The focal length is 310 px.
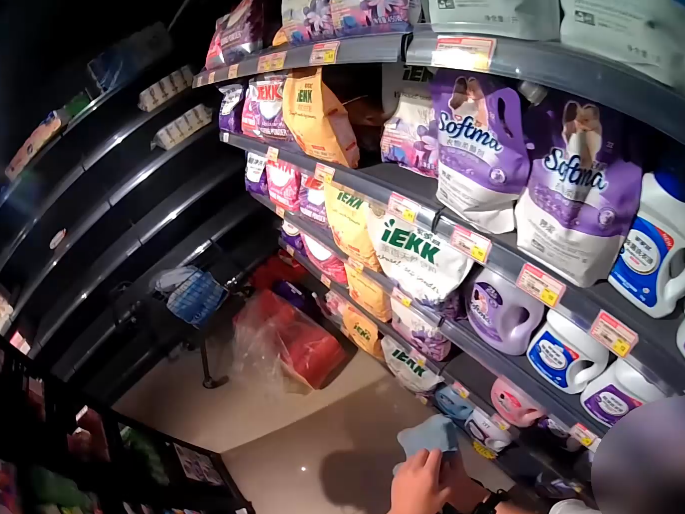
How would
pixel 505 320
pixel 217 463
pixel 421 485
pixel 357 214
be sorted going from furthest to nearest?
pixel 217 463 > pixel 357 214 > pixel 505 320 > pixel 421 485

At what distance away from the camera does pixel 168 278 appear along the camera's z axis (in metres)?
1.643

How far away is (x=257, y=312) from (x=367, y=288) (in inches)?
32.66

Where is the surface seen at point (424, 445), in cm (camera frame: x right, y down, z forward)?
(15.0, 33.6, 46.4)

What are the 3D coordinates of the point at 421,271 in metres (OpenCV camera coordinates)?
(0.178, 0.032, 0.673)

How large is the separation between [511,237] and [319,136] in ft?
1.384

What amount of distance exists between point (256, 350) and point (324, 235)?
903 millimetres

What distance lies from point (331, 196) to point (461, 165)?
1.638 feet

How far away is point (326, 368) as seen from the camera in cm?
162.0

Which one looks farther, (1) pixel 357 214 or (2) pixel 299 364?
(2) pixel 299 364

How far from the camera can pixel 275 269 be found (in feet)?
7.287

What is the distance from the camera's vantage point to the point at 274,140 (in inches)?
33.95

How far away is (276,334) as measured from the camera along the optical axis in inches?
64.13

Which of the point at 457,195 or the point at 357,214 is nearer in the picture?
the point at 457,195

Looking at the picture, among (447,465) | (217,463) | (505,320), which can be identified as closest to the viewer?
(447,465)

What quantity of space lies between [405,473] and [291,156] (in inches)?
31.77

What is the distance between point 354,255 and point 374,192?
30.5 centimetres

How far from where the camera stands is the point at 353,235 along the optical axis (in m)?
0.847

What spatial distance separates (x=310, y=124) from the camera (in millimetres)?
602

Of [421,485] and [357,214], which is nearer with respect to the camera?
[421,485]

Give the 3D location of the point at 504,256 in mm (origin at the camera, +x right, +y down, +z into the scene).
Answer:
(251, -4, 430)

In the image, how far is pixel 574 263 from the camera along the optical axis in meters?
0.320

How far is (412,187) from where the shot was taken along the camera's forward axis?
57.8 cm
